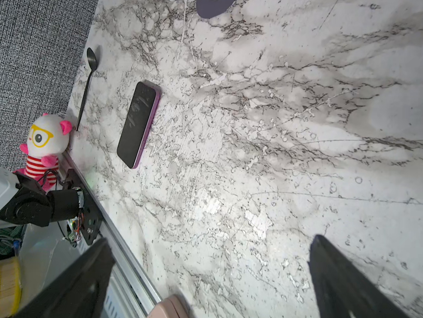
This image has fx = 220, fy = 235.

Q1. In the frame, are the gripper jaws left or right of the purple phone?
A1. Right.

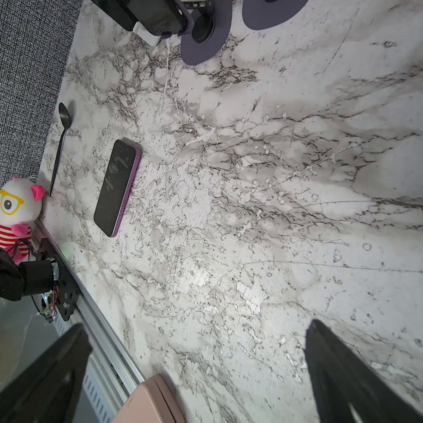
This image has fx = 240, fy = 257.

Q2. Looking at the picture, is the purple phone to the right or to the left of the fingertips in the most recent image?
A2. Left.

